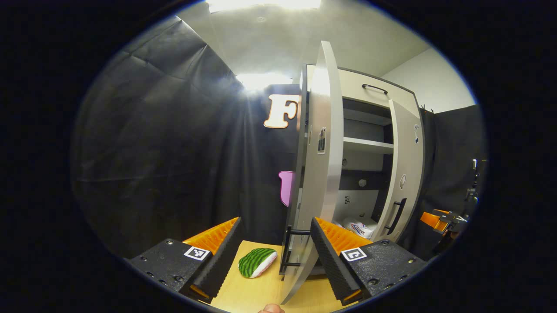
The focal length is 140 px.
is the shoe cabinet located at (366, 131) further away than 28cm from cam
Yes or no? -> yes
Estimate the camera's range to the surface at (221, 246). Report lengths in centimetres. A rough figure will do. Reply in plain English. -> In this image, the depth of the surface at (221, 246) is roughly 8cm.
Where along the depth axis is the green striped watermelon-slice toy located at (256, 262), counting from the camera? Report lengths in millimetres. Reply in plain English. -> Seen from the camera, the green striped watermelon-slice toy located at (256, 262) lies at a depth of 556mm.
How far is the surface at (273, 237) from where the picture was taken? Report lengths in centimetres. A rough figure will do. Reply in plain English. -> The surface at (273, 237) appears at a camera distance of 111cm.
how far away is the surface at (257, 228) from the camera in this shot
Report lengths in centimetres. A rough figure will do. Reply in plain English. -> From the lens, the surface at (257, 228) is about 110cm away.
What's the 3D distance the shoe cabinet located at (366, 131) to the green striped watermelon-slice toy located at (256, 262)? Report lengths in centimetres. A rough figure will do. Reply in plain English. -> The actual distance between the shoe cabinet located at (366, 131) and the green striped watermelon-slice toy located at (256, 262) is close to 105cm.
